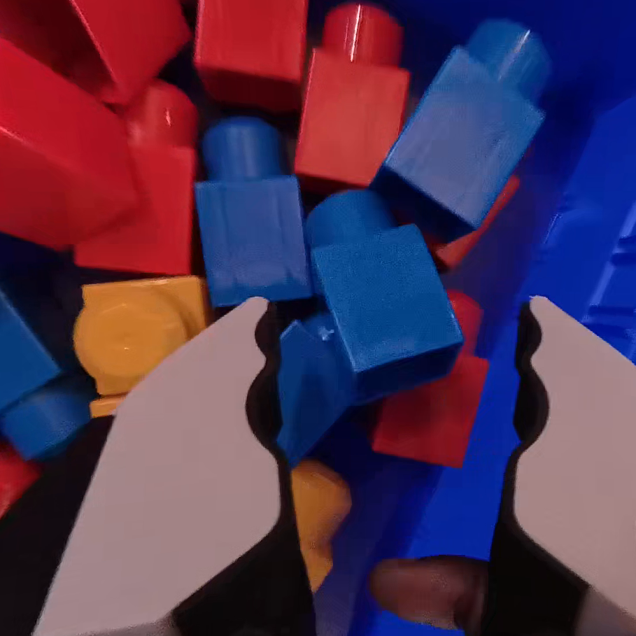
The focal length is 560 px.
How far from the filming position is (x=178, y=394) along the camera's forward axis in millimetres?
99

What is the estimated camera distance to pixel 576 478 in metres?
0.074

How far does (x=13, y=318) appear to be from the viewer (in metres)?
0.176

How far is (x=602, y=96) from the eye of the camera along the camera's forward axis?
0.655 feet

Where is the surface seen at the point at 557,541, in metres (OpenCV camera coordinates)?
(0.030, 0.028, 0.066)

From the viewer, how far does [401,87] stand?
0.178 m

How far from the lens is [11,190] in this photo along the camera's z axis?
5.94 inches

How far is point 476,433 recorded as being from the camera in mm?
193

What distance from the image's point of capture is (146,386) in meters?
0.102

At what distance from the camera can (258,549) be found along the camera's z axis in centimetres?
7.1

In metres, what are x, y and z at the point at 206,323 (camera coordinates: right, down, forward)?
(-0.031, 0.002, 0.175)

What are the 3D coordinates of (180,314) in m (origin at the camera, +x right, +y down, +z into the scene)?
(-0.034, 0.000, 0.156)
